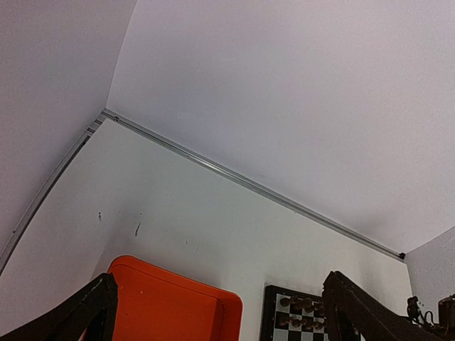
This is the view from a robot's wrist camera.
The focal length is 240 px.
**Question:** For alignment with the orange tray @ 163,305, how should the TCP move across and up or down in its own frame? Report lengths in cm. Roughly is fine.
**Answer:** Left 8 cm, down 22 cm.

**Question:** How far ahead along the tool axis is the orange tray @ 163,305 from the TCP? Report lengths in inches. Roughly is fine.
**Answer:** 5 in.

